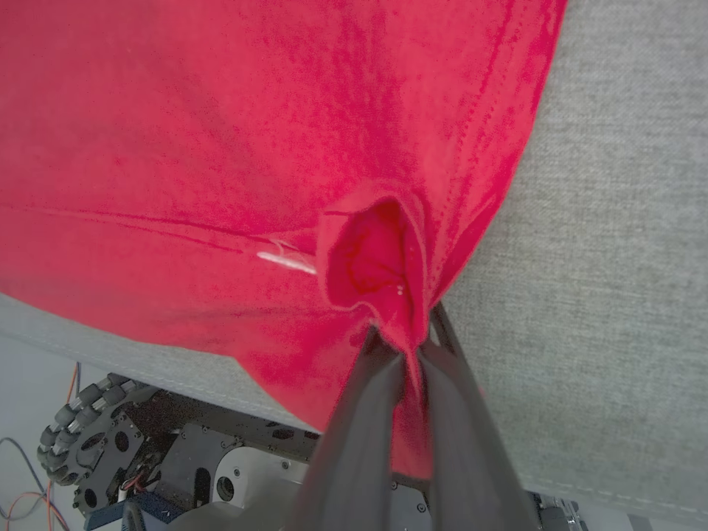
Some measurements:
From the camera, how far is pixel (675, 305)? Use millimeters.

Pixel (675, 305) sits 88 millimetres from the camera.

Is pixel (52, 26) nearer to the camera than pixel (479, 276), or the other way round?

Checking pixel (479, 276) against pixel (52, 26), the one with less depth is pixel (479, 276).

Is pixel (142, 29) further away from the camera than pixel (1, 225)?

no

